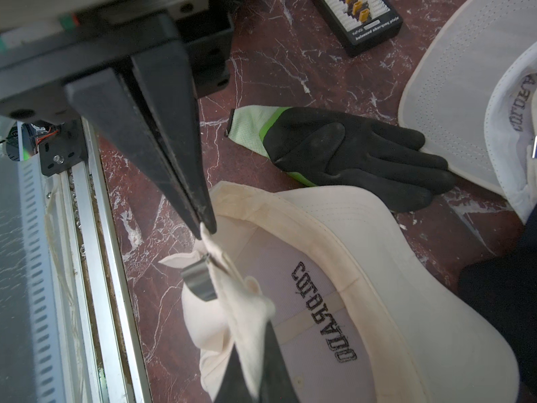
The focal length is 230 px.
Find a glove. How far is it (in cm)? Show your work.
Location: (329, 147)
Endpoints: (230, 119), (454, 185)
Span in the image = sqrt((454 - 230)**2 + (185 - 119)**2) = 234 px
Actual span ~ 24.3 cm
Distance from the camera = focal length * actual span / span in the image = 230 * 24.3 / 234 = 23.9 cm
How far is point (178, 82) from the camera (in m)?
0.09
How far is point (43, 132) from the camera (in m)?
0.36
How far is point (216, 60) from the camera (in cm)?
12.8
